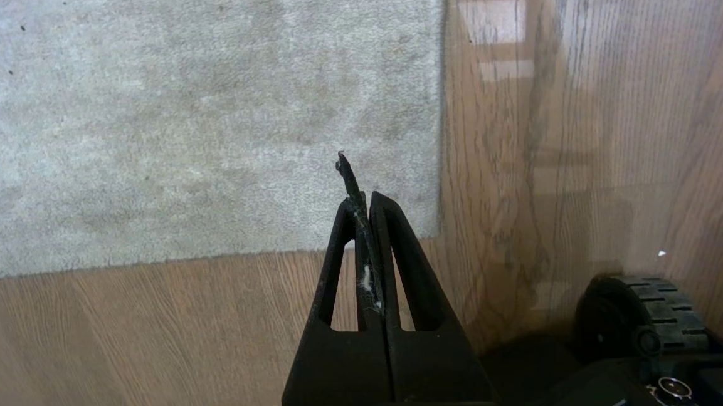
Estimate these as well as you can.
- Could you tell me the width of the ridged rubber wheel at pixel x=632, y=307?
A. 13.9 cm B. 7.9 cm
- B.
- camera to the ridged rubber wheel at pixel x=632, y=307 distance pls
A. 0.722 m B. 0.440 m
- B.
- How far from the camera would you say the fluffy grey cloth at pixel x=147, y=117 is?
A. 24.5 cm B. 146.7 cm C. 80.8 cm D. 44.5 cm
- D.
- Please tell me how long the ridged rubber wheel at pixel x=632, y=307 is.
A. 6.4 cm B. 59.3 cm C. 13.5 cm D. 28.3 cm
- C.
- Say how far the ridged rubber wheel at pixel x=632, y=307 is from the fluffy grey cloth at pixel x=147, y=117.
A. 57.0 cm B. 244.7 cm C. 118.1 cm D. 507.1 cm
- A.
